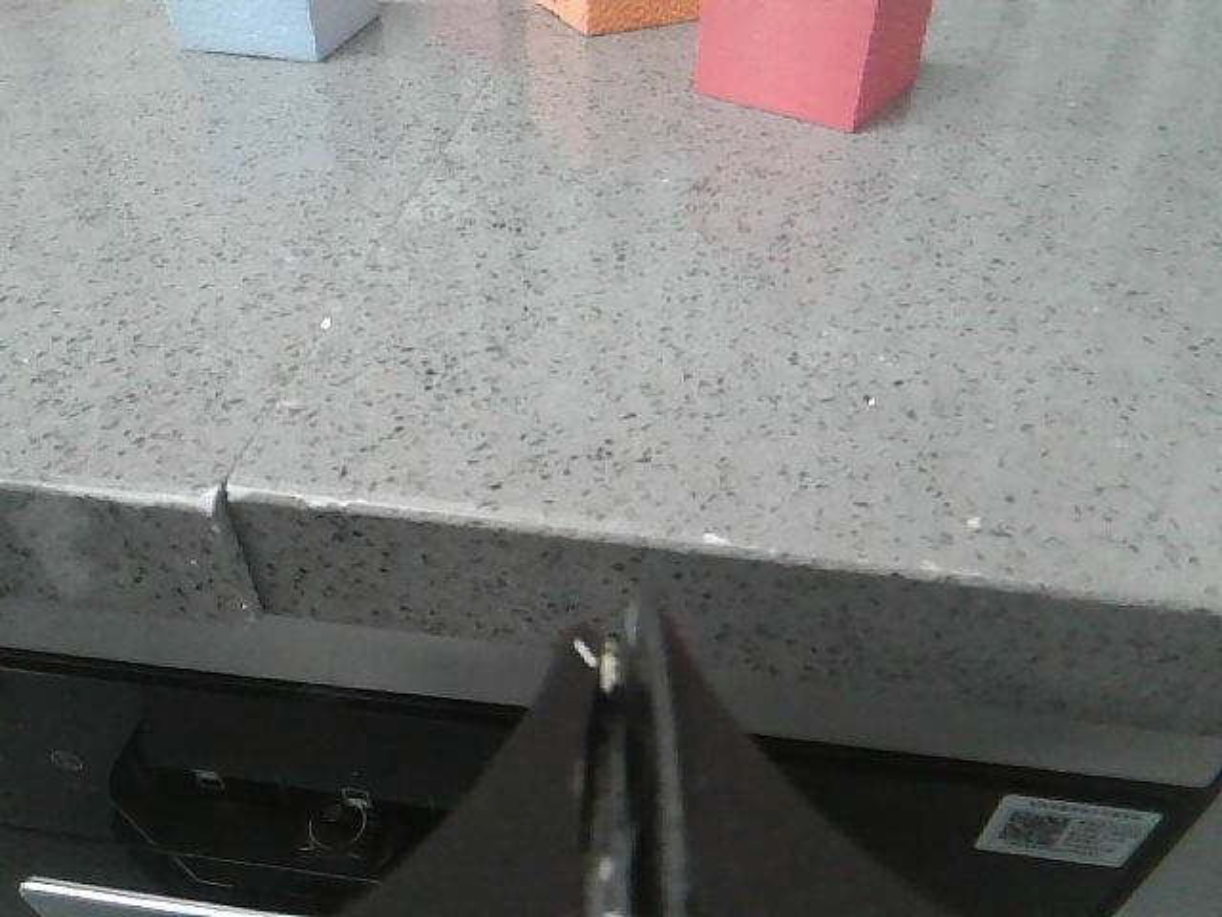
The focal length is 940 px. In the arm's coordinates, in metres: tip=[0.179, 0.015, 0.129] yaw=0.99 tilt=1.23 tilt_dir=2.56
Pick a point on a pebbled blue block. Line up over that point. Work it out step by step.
Pebbled blue block: at (294, 29)
Where the gripper would land: (631, 820)
Gap right in the picture ≈ -0.118 m
Gap up in the picture ≈ 0.298 m
Picture right, in the arm's axes = (cos(yaw), sin(yaw)) = (cos(0.99), sin(0.99)) = (0.549, 0.836)
Picture up, in the arm's axes = (-sin(yaw), cos(yaw)) = (-0.836, 0.549)
Move = gap right × picture right + gap up × picture up = -0.118 × (0.549, 0.836) + 0.298 × (-0.836, 0.549) = (-0.314, 0.065) m
Goal = tip + move = (0.179, 0.015) + (-0.314, 0.065) = (-0.135, 0.080) m
Distance to move = √((-0.314)² + 0.065²) = 0.321 m
Already lined up (within 0.02 m)? 0.321 ≥ 0.02, so no
